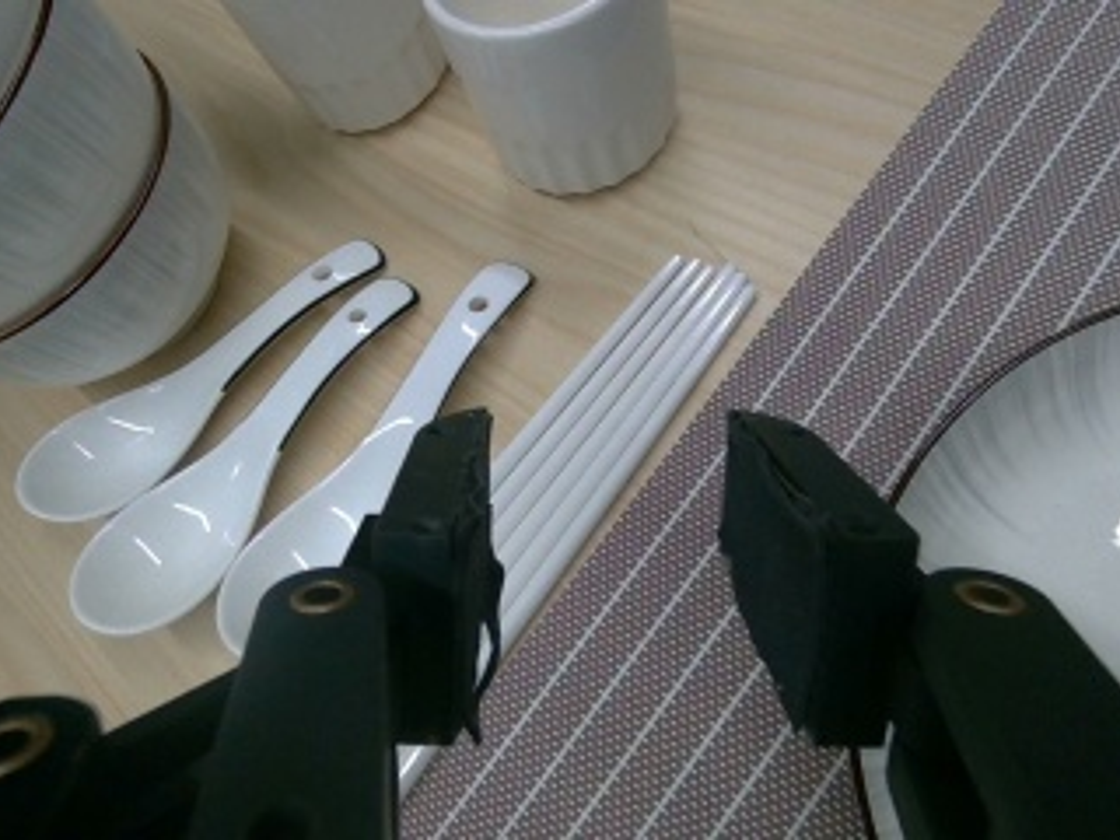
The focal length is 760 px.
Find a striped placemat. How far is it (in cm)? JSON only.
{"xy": [1076, 190], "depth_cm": 20.4}
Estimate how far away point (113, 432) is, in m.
0.24
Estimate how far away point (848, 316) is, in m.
0.21
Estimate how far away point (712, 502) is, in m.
0.20
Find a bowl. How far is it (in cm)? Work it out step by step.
Position in the image: (131, 302)
Endpoints: (3, 377), (209, 148)
Apparent span = sqrt((209 - 3)^2 + (377 - 148)^2) = 308 px
Physical span ≈ 9.0 cm
Depth = focal length * physical span / apparent span = 760 * 9.0 / 308 = 22.2 cm
